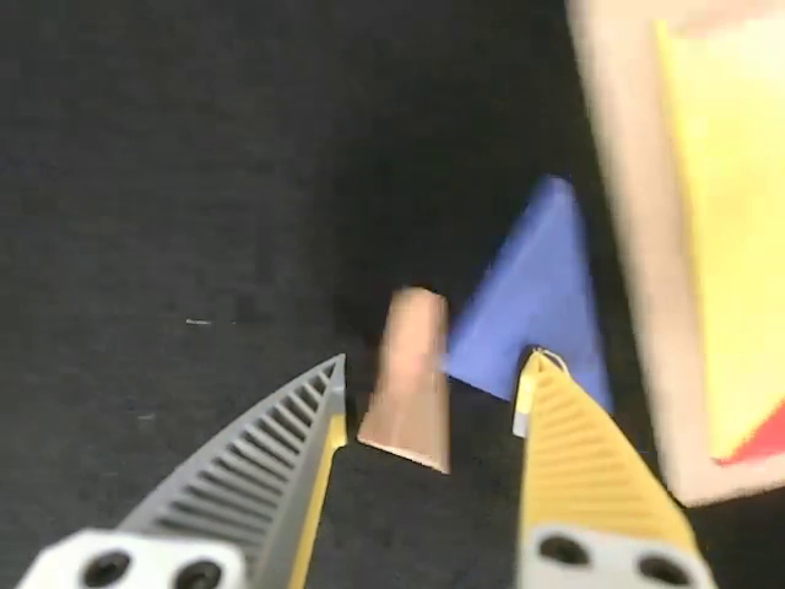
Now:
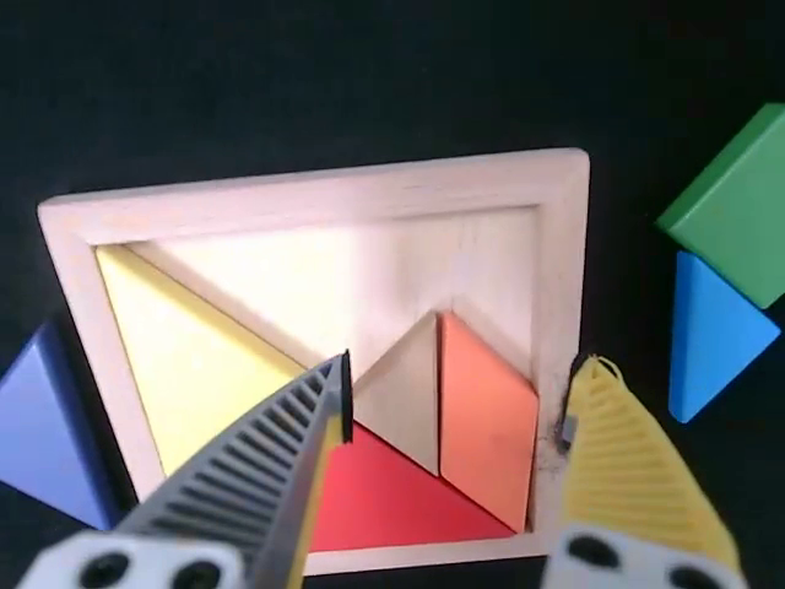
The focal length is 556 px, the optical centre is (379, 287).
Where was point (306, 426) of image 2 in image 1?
on the gripper
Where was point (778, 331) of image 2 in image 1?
out of view
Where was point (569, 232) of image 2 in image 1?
out of view
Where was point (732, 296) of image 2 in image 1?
out of view
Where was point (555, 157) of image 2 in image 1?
out of view
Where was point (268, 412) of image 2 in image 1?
on the gripper
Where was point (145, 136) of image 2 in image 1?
out of view
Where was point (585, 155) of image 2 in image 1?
out of view
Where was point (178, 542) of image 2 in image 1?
on the gripper
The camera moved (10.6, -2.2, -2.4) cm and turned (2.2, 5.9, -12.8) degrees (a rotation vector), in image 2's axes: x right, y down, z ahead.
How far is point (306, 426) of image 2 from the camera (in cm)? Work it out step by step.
Match in image 1: it moves with the camera, so can't triangulate
Depth ≈ 10.6 cm
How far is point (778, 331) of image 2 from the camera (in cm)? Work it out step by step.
Match in image 1: out of view, so can't triangulate
Depth ≈ 14.1 cm
